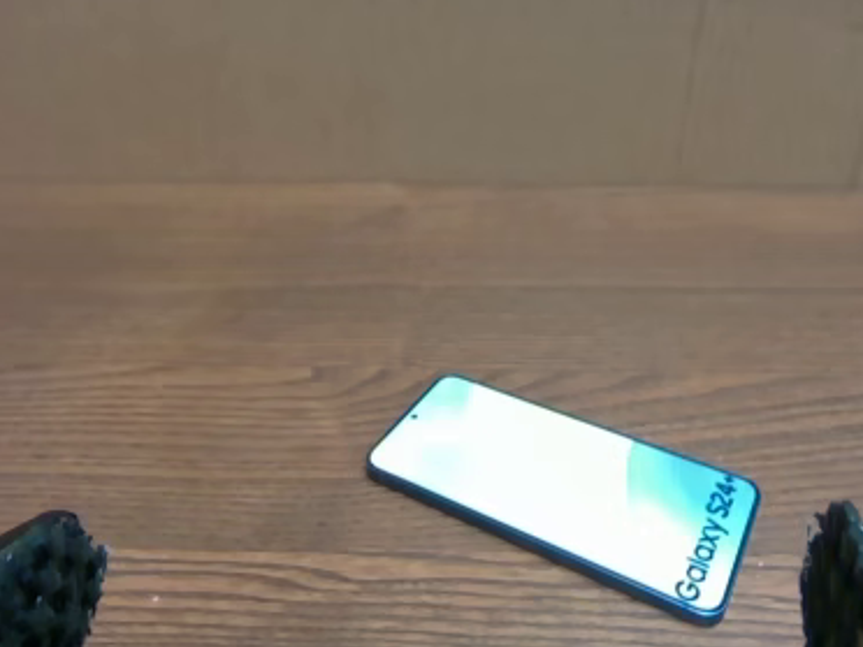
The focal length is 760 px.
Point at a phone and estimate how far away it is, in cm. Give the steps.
Position in the image: (611, 504)
Opposite edges: (391, 429), (741, 558)
Apparent size = √((741 − 391)² + (558 − 429)²) = 373 px
Physical size ≈ 15.6 cm
Distance = focal length × physical size / apparent size = 760 × 15.6 / 373 = 31.8 cm
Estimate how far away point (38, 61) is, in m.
0.577
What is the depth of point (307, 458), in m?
0.344
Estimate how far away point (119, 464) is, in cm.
34.0
